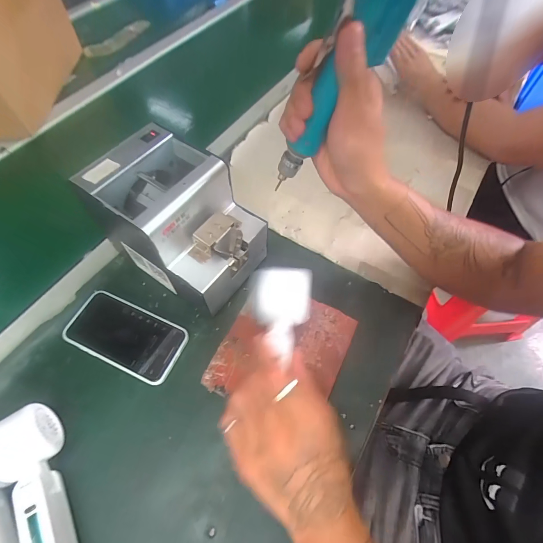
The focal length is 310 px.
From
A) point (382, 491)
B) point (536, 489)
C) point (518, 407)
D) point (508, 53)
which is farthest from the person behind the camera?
point (508, 53)

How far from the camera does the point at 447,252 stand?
355 mm

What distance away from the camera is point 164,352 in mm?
379

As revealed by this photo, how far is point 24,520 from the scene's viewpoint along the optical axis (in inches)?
10.79

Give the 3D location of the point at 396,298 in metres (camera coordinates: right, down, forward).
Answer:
(0.171, 0.037, 0.426)

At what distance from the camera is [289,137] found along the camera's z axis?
0.304 metres

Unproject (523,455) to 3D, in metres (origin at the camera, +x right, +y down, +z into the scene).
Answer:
(0.253, 0.185, 0.313)

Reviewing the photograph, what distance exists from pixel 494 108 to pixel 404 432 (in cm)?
55.3

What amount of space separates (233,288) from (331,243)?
0.546ft

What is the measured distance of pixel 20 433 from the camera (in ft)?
0.984

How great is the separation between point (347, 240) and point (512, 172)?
17.61 inches

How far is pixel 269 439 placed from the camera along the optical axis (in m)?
0.246

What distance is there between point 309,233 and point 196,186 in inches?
8.03

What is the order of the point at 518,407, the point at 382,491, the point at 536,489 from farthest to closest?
the point at 382,491
the point at 518,407
the point at 536,489

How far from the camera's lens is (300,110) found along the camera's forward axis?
0.928 ft

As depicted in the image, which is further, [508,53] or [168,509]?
[508,53]

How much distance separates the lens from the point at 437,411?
453 millimetres

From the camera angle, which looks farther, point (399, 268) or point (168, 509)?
point (399, 268)

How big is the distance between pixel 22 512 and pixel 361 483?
400 mm

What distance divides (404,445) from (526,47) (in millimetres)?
791

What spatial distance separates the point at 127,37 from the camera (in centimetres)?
86.4

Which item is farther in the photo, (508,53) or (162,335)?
(508,53)

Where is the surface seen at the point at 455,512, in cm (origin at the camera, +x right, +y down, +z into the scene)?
(21.4, 28.1, 36.4)
